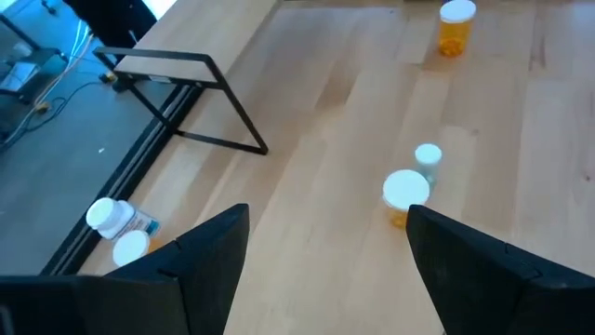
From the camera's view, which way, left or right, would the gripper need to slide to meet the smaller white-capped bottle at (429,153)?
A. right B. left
A
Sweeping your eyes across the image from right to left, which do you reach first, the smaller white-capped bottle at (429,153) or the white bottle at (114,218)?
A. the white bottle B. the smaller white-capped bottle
B
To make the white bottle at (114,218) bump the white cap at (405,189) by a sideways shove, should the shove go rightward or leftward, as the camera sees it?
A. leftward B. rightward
B
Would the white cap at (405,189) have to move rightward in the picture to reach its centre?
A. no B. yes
A
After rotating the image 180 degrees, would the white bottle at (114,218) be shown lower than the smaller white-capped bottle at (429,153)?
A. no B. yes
A
